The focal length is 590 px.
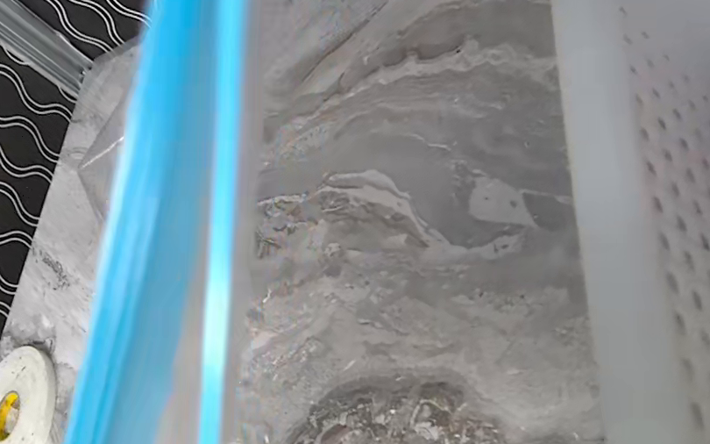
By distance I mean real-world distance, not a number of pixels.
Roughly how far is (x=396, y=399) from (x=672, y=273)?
0.15 metres

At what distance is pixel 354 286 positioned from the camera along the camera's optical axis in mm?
333

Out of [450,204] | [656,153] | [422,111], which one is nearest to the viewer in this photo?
[656,153]

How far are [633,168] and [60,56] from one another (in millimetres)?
655

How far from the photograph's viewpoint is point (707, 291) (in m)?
0.19

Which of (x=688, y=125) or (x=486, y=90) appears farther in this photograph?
(x=486, y=90)

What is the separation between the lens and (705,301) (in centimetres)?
18.3

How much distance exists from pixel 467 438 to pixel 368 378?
2.16 inches

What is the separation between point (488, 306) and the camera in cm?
29.4

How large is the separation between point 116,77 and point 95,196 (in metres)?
0.14

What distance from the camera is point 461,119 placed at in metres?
0.35

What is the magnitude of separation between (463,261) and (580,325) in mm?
58

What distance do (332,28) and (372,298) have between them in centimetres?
19.7

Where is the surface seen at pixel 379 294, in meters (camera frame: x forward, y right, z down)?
(0.324, 0.009, 0.036)

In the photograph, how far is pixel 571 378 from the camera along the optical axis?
265 mm

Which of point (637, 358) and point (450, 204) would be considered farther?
point (450, 204)

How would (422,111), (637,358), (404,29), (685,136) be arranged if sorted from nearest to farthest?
(637,358) < (685,136) < (422,111) < (404,29)

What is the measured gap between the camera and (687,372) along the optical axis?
6.33 inches

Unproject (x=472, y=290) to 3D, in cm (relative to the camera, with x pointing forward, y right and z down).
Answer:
(30.2, 5.0, 3.1)

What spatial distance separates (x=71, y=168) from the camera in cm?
56.7

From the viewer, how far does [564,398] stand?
0.26 meters

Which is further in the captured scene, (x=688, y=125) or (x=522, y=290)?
(x=522, y=290)

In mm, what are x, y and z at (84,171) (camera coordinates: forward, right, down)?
(548, -268, -50)
